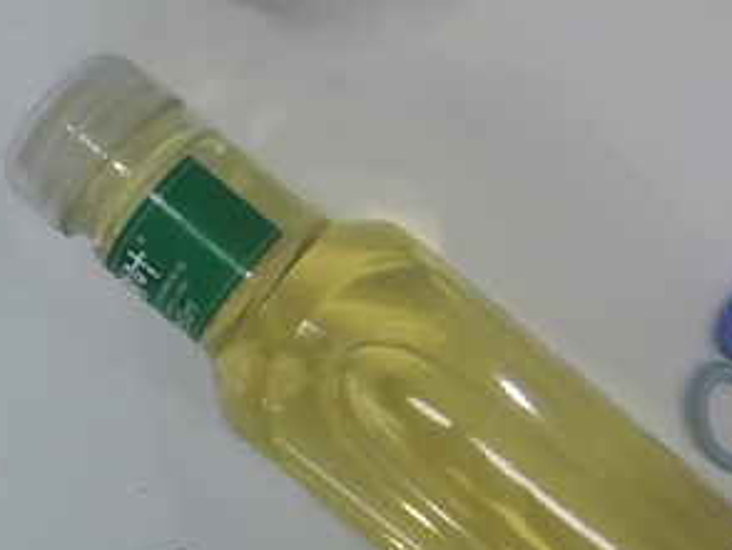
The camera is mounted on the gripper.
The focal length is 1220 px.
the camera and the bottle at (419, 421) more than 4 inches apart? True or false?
True

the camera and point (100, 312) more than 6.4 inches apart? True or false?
True

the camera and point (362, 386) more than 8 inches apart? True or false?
True

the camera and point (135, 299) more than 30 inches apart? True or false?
False

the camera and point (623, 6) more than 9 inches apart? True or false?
True

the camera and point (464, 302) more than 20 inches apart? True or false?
False

